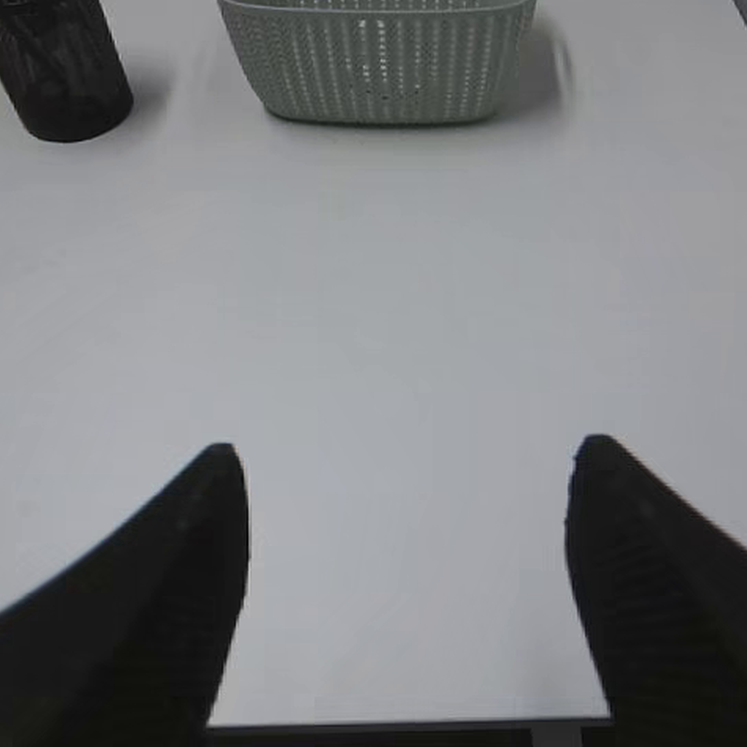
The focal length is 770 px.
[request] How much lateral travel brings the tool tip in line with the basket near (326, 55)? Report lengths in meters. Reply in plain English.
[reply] The TCP must translate sideways to align with the basket near (326, 55), by 0.043 metres left.
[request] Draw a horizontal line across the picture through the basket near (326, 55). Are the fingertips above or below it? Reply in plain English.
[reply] In the picture, the fingertips are below the basket near (326, 55).
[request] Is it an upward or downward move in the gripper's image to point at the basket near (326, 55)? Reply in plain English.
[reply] Per the wrist feed, pointing the jaws at the basket near (326, 55) needs a move up.
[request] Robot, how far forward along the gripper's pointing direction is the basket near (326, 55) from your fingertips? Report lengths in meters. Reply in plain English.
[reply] The forward distance from the fingertips along the gripper's axis to the basket near (326, 55) is 0.391 metres.
